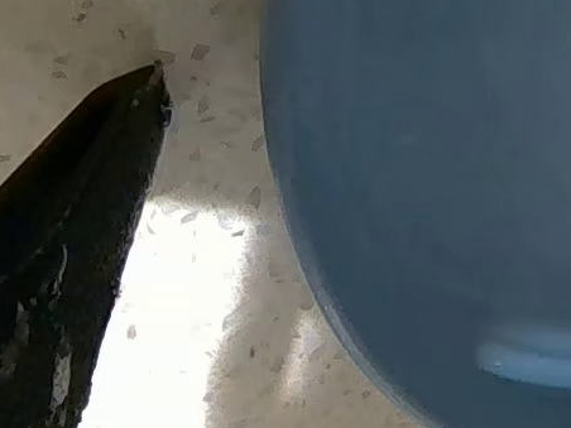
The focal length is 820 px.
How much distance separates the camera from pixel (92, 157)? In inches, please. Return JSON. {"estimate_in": 3.8}
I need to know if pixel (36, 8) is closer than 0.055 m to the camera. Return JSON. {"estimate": false}
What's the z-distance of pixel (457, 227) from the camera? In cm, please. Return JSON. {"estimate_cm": 14.9}
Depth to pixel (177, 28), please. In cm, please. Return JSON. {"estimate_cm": 12.5}
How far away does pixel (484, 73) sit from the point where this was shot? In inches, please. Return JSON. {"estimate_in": 5.3}
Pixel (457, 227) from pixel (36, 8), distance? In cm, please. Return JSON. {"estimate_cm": 8.0}
